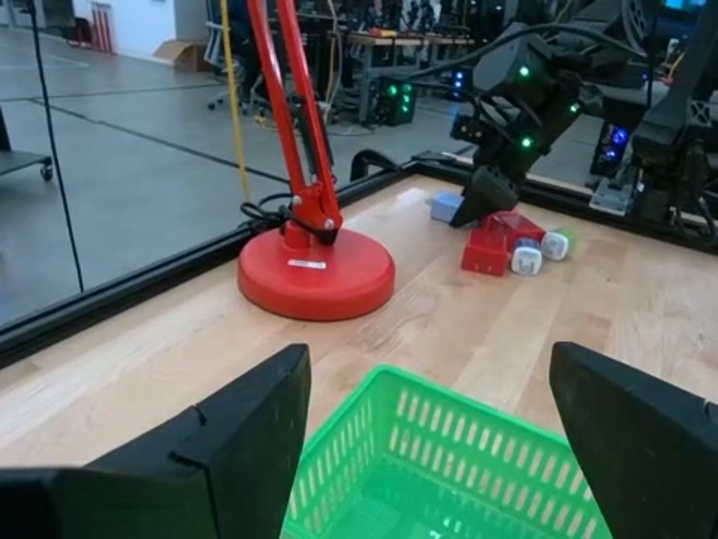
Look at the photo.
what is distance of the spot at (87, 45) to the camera approx. 248.8 in
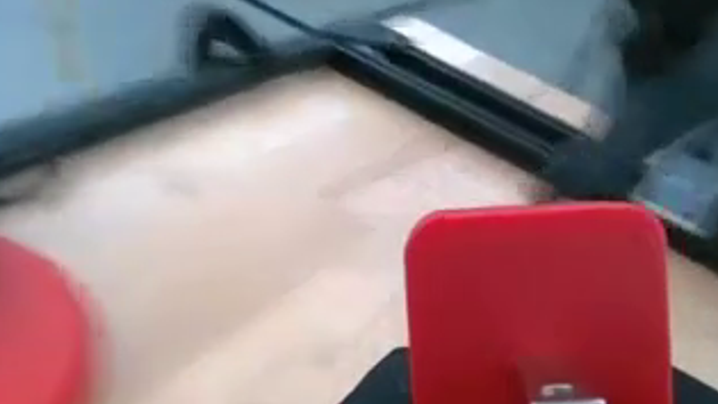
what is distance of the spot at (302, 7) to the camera approx. 121.7 in
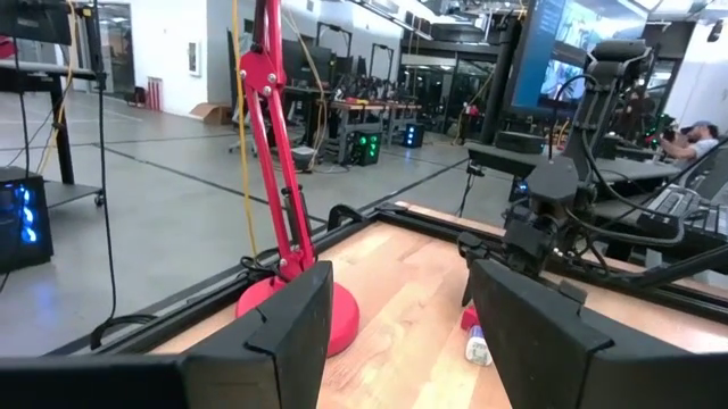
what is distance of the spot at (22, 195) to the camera approx. 72.9 in
